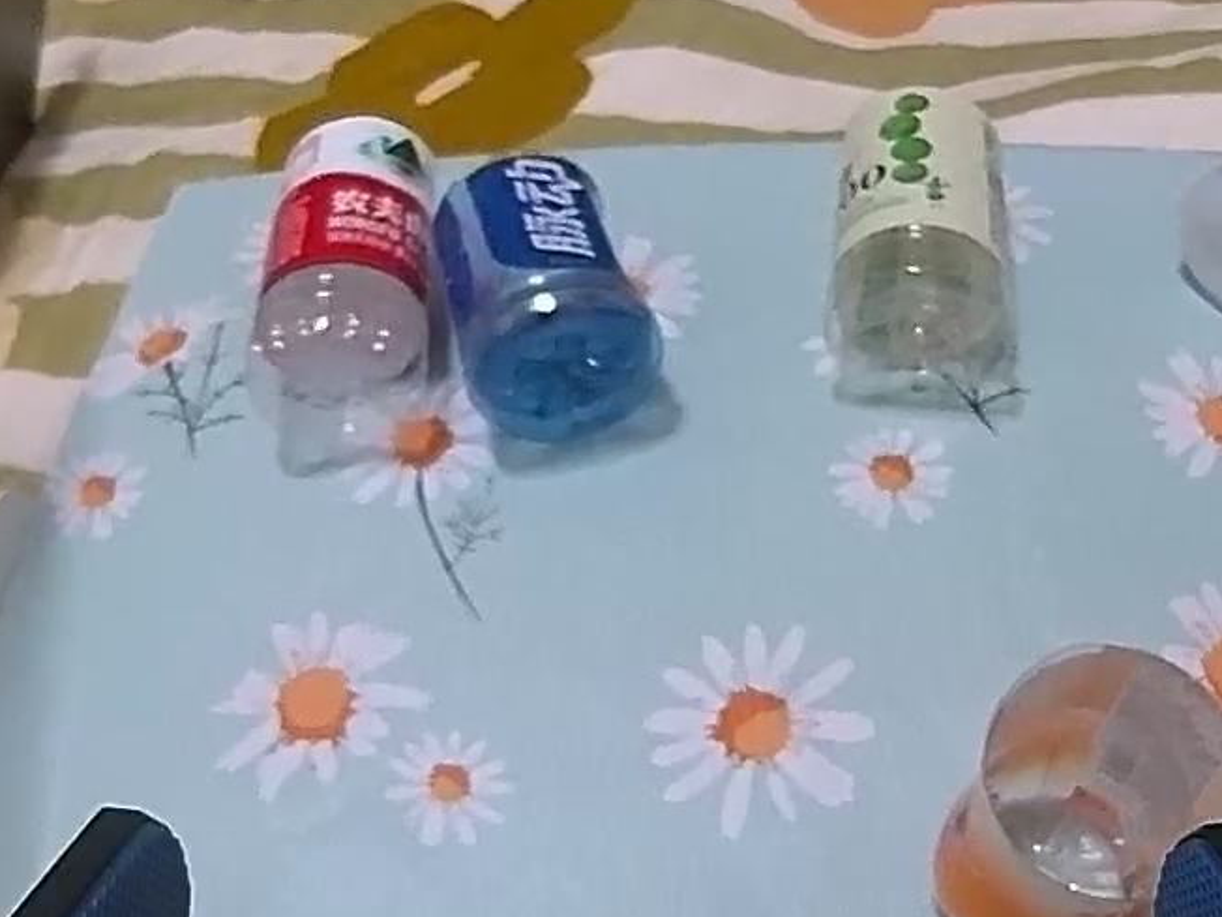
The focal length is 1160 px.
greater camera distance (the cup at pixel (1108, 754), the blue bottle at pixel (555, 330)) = blue bottle
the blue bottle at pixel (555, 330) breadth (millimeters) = 57
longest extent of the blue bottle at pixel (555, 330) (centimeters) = 10
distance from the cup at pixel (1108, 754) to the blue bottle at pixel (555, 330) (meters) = 0.20
